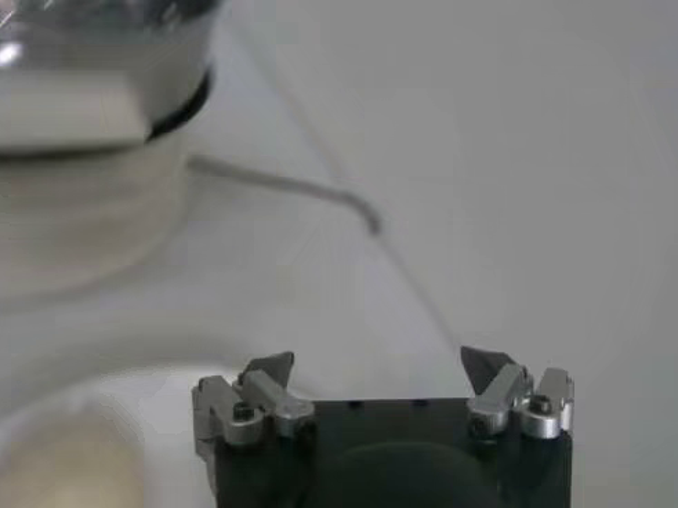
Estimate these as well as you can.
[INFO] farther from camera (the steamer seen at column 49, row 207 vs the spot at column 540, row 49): spot at column 540, row 49
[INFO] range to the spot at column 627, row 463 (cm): 34.7
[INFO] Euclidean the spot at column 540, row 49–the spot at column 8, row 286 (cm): 45.3
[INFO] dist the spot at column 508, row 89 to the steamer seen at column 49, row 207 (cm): 35.4
